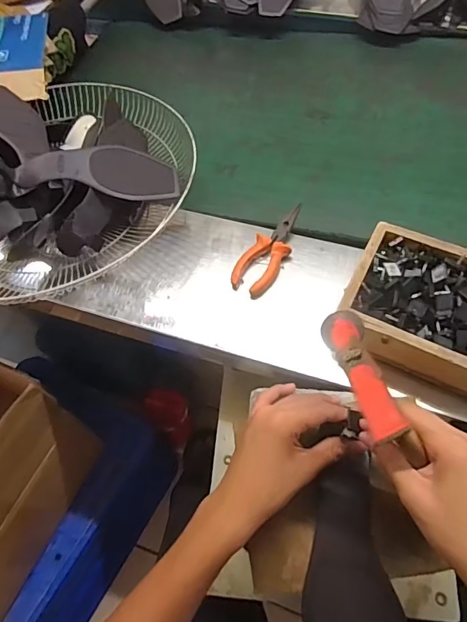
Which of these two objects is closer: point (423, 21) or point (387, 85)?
point (387, 85)

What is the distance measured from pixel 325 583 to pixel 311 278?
33.2 cm

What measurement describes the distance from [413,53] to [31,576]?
122.1cm

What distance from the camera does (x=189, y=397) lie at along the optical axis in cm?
120.1

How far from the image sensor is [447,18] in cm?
84.3

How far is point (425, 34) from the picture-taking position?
862mm

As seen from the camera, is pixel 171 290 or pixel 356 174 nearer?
pixel 171 290

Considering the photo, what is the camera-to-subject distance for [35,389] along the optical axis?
0.73m

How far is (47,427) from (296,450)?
1.775ft

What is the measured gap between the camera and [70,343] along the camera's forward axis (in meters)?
1.17

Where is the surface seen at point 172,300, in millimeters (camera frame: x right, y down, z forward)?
(-79, -17, 592)

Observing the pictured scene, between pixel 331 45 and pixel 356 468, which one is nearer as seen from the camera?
pixel 356 468

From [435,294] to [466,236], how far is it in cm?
17.4

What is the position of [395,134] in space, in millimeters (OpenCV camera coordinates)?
(262, -287, 704)

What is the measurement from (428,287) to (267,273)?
0.626 feet

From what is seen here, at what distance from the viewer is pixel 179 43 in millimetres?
974

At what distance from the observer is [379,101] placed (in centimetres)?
75.7

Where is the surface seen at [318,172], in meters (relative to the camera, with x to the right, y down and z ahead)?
(0.138, -0.227, 0.715)

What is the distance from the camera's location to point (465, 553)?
32.1 cm

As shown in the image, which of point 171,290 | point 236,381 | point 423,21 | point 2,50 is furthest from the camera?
point 423,21

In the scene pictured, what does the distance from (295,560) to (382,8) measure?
3.155 ft

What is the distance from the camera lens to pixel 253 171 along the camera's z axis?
2.442 ft

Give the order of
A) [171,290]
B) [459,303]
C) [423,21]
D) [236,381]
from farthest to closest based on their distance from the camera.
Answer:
[423,21]
[236,381]
[171,290]
[459,303]
